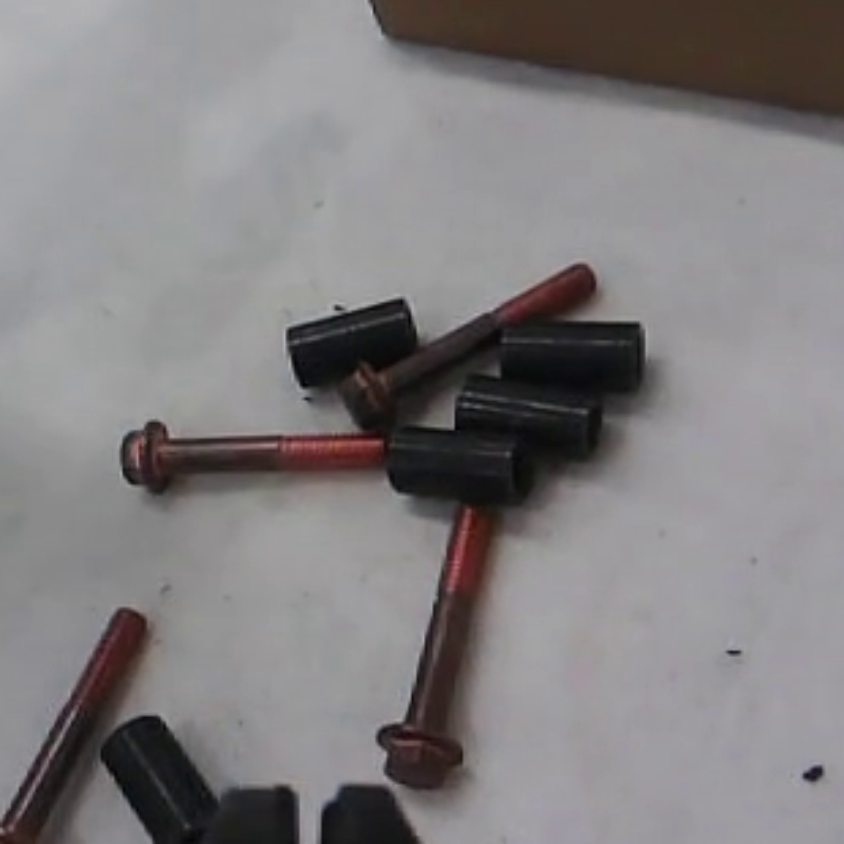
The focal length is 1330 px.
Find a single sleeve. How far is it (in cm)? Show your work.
Position in the image: (156, 788)
Endpoints: (130, 809), (194, 767)
Size in pixels = sqrt((194 - 130)^2 + (809 - 767)^2) = 77 px
Physical size: about 1.8 cm
Distance from the camera = focal length * physical size / size in pixels = 1330 * 1.8 / 77 = 31.1 cm
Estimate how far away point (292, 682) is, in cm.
32.9
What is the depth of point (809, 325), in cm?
33.2
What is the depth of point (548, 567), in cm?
32.3
